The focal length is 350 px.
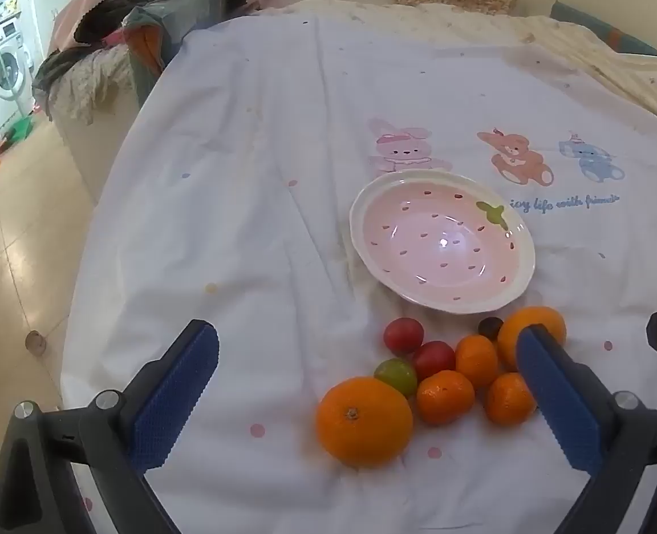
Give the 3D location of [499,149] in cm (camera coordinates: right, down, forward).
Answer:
(25.4, -17.2, 45.7)

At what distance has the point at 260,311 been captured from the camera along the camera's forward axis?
284 millimetres

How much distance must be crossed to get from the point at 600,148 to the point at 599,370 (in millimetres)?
460

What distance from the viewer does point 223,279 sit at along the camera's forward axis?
0.293 m

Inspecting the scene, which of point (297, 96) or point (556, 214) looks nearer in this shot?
point (556, 214)

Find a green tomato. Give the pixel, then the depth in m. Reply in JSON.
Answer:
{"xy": [395, 375], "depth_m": 0.244}

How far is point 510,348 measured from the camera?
0.248m

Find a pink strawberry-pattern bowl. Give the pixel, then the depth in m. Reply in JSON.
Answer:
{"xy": [442, 241], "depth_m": 0.363}

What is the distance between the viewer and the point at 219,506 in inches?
7.13

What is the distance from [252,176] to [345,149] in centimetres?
13.0

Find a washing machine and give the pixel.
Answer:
[5, 71]

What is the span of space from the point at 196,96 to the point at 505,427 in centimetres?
52.8

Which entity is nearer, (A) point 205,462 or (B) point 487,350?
(A) point 205,462

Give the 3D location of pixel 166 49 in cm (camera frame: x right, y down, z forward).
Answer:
(-24.5, -30.2, 39.8)

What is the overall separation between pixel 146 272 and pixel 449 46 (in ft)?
2.855

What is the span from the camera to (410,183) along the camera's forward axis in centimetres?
39.6

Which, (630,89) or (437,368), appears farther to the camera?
(630,89)

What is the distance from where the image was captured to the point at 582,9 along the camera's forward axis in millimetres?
923

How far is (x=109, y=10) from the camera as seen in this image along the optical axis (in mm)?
517

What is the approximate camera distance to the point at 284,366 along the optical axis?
0.843 ft
